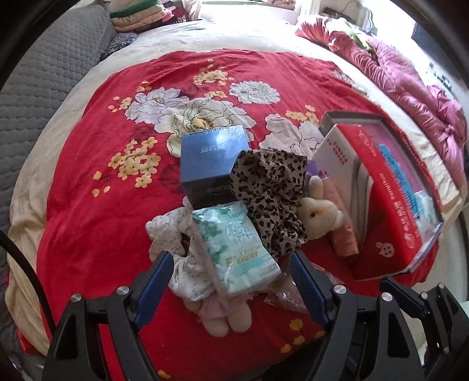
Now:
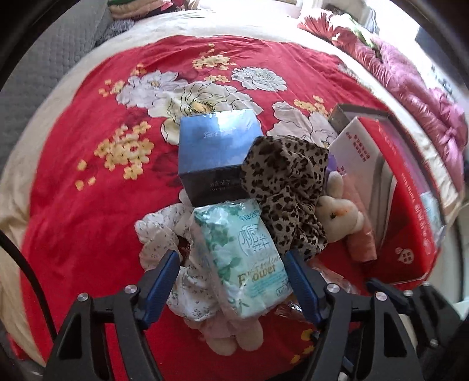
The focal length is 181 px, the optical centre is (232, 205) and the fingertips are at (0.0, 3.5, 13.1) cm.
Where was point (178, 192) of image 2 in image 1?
[182, 197]
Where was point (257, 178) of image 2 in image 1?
[243, 184]
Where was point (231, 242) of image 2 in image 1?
[220, 234]
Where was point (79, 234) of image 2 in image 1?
[95, 235]
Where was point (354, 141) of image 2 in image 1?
[334, 147]
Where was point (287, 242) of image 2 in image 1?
[268, 236]
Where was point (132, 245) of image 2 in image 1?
[142, 242]
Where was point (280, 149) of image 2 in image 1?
[259, 160]
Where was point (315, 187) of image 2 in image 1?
[295, 190]
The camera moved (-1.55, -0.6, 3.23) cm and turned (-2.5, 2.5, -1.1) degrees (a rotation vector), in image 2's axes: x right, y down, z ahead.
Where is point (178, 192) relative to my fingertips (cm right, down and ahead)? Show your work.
In image 1: (182, 197)
Lens distortion: small
Corrected for the turn = (182, 197) rotated by (2.5, -2.5, 1.1) degrees = (173, 188)
Parallax in x = 173 - 178 = -5 px, too small to triangulate
Estimated depth ≈ 19.1 cm
Right of the camera ≈ -6.0 cm
Down from the camera ≈ -1.4 cm
Offset = (right, down, depth) - fingertips = (-6.0, -1.4, 19.1) - (0.0, 3.5, 13.1) = (-6.0, -4.9, 6.0) cm
Would the fingertips close on that exact spot? no
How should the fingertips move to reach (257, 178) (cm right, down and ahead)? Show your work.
In image 1: (243, 184)
Lens distortion: small
Corrected for the turn = (243, 184) rotated by (2.5, -2.5, 1.1) degrees = (236, 176)
Parallax in x = 236 - 257 = -21 px
Pixels from centre = 236 - 232 = 4 px
Depth = (focal length × move right - pixels from centre × move ahead) / parallax = (181 × (-1.55) - 4 × 3.23) / (-21) = (-280.55 - 12.92) / (-21) = -293.47 / (-21) = 14.0 cm
Right of the camera = (x - centre x) × depth / focal length = (257 - 232) × 14.0 / 181 = 1.9 cm
Down from the camera = (y - centre y) × depth / focal length = (178 - 205) × 14.0 / 181 = -2.1 cm
Offset = (right, down, depth) - fingertips = (1.9, -2.1, 14.0) - (0.0, 3.5, 13.1) = (1.9, -5.6, 0.9) cm
Would the fingertips close on that exact spot? no
